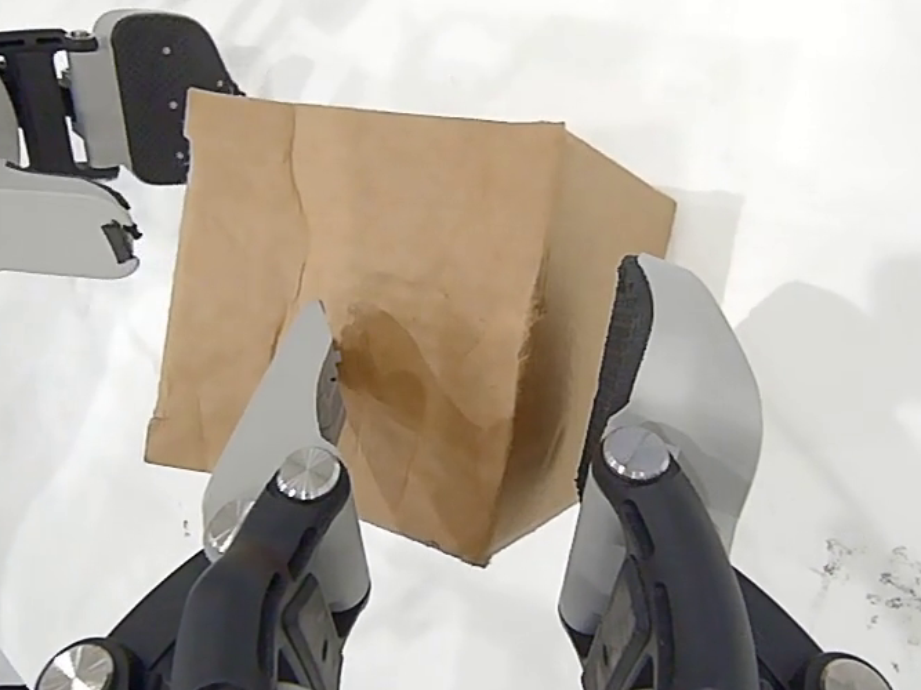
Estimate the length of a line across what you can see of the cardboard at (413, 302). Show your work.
Real span ≈ 6.8 cm
Edges: (385, 527), (437, 117)
Span in the image = √((437 − 385)² + (527 − 117)²) = 413 px
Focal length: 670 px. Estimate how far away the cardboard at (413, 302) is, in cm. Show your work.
Depth = focal length × real span / span in the image = 670 × 6.8 / 413 = 11.0 cm
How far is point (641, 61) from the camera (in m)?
0.188
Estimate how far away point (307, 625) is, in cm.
7.7
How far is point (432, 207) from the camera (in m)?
0.107
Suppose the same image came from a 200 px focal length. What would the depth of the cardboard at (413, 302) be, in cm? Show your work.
Depth = focal length × real span / span in the image = 200 × 6.8 / 413 = 3.3 cm
